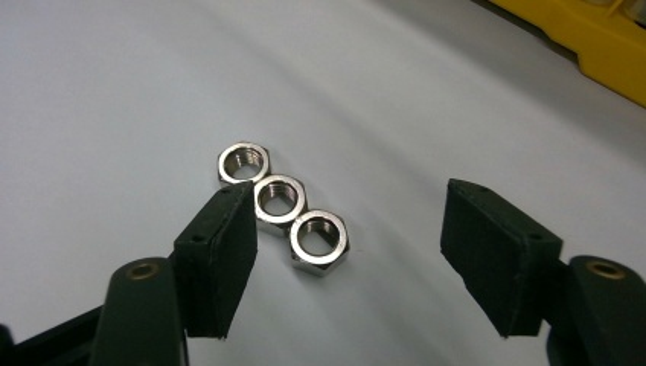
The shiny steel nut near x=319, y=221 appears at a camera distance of 125 mm.
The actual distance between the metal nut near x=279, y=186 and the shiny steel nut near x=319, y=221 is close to 22 mm.
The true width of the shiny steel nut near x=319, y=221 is 21 mm.
